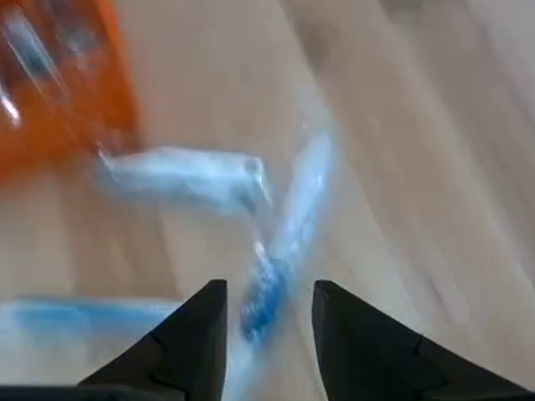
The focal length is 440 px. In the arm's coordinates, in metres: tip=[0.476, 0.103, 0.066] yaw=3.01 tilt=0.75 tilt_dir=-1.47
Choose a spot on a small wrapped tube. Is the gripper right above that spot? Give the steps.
Small wrapped tube: at (184, 175)
Going straight down, the gripper lands at: (293, 331)
Gap right in the picture: about -0.046 m
Gap up in the picture: about 0.070 m
Picture right, in the arm's axes = (cos(yaw), sin(yaw)) = (cos(3.01), sin(3.01)) = (-0.991, 0.131)
Picture up, in the arm's axes = (-sin(yaw), cos(yaw)) = (-0.131, -0.991)
Move = gap right * picture right + gap up * picture up = -0.046 * (-0.991, 0.131) + 0.070 * (-0.131, -0.991) = (0.036, -0.075) m
Goal = tip + move = (0.476, 0.103) + (0.036, -0.075) = (0.512, 0.028) m
Distance to move = sqrt(0.036^2 + (-0.075)^2) = 0.083 m
Lined up (within 0.02 m)? 0.083 >= 0.02, so no
